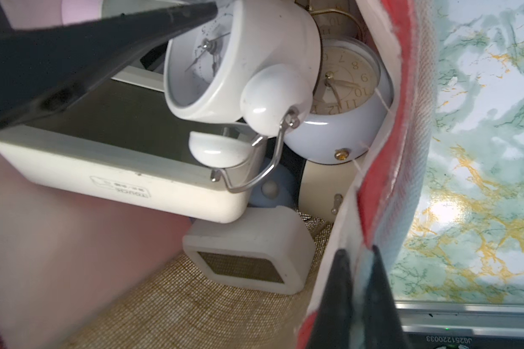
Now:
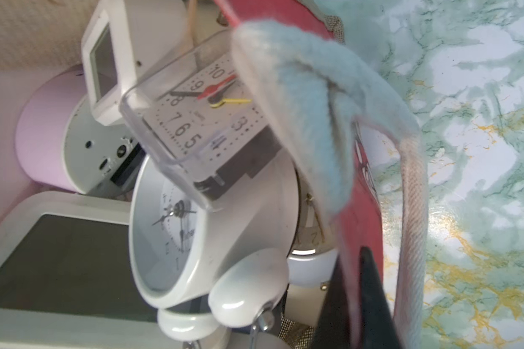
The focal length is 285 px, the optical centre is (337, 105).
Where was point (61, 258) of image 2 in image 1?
[99, 106]
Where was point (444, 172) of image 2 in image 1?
[456, 100]
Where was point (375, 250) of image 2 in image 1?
moved
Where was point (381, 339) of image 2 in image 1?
on the gripper
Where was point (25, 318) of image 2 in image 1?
[69, 142]
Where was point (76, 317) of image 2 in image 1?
[112, 147]
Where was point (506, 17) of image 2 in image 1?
out of view
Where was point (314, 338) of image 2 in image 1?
on the gripper
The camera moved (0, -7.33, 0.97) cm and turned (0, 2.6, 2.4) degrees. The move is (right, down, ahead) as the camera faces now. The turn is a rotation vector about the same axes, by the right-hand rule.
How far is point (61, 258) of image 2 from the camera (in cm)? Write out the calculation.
Same point in image 1: (99, 106)
Lens distortion: small, but non-square pixels can throw off triangulation
Estimated depth ≈ 15.9 cm
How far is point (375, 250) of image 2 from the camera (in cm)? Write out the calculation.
Same point in image 1: it moved, so can't triangulate
Estimated depth ≈ 10.7 cm
